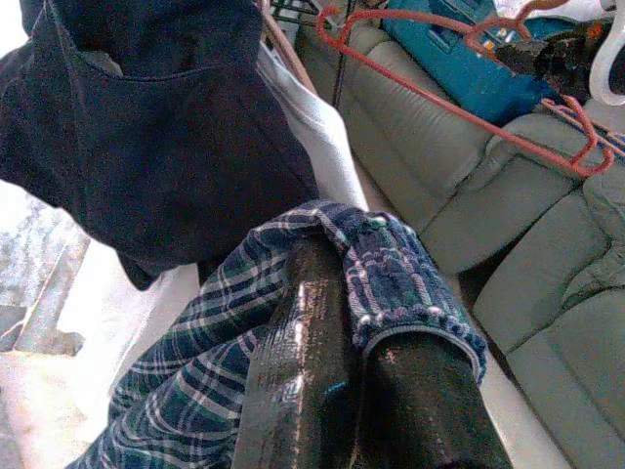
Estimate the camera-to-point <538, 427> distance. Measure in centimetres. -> 101.0
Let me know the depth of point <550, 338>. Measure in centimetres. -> 93.0
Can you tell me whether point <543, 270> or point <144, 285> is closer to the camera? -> point <144, 285>
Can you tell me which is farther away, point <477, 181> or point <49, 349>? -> point <477, 181>
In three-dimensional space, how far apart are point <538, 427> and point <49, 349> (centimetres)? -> 114.4
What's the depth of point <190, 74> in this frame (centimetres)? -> 19.7
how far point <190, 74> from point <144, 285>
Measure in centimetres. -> 24.1
